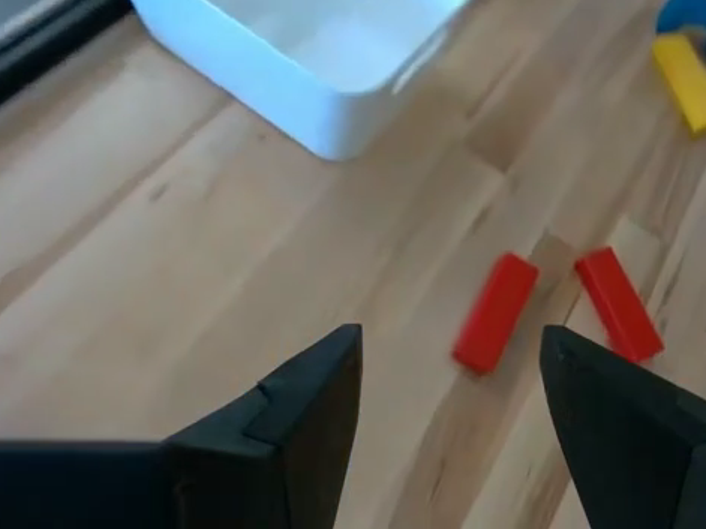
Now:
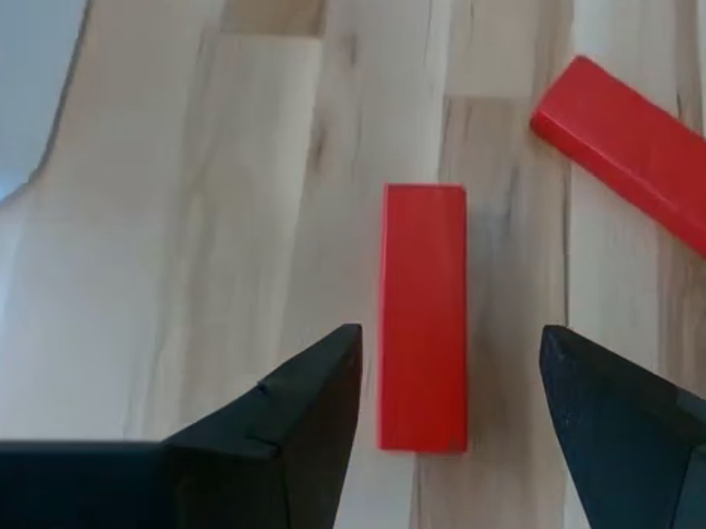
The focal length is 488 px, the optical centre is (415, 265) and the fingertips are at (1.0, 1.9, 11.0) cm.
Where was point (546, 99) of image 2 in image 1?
[588, 257]
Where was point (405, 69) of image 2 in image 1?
[533, 208]
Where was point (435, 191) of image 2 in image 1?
[528, 265]
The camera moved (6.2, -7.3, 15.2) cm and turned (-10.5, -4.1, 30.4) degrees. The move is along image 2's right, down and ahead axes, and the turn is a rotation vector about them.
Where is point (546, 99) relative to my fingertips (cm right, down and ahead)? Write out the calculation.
Match in image 1: (588, 257)
Lens distortion: small
Without the rotation = (588, 257) rotated by (10.5, 4.1, -30.4) degrees = (580, 66)
Parallax in x = 580 - 546 = 34 px
Pixels from centre = 580 - 415 = 165 px
Depth = (focal length * move right - pixels from centre * move ahead) / parallax = (488 * 6.2 - 165 * 15.2) / 34 = (3025.6 - 2508) / 34 = 517.6 / 34 = 15.2 cm
Right of the camera = (x - centre x) * depth / focal length = (546 - 415) * 15.2 / 488 = 4.1 cm
Down from the camera = (y - centre y) * depth / focal length = (99 - 265) * 15.2 / 488 = -5.2 cm
Offset = (right, down, depth) - fingertips = (4.1, -5.2, 15.2) - (1.0, 1.9, 11.0) = (3.1, -7.1, 4.2) cm
Between the fingers? no
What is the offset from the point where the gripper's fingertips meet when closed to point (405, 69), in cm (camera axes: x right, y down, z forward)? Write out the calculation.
Match in image 1: (533, 208)
Lens distortion: small
Without the rotation = (533, 208) rotated by (10.5, 4.1, -30.4) degrees = (503, 51)
Parallax in x = 503 - 405 = 98 px
Pixels from centre = 503 - 415 = 88 px
Depth = (focal length * move right - pixels from centre * move ahead) / parallax = (488 * 6.2 - 88 * 15.2) / 98 = (3025.6 - 1337.6) / 98 = 1688 / 98 = 17.2 cm
Right of the camera = (x - centre x) * depth / focal length = (405 - 415) * 17.2 / 488 = -0.4 cm
Down from the camera = (y - centre y) * depth / focal length = (69 - 265) * 17.2 / 488 = -6.9 cm
Offset = (right, down, depth) - fingertips = (-0.4, -6.9, 17.2) - (1.0, 1.9, 11.0) = (-1.4, -8.8, 6.2) cm
Between the fingers? no
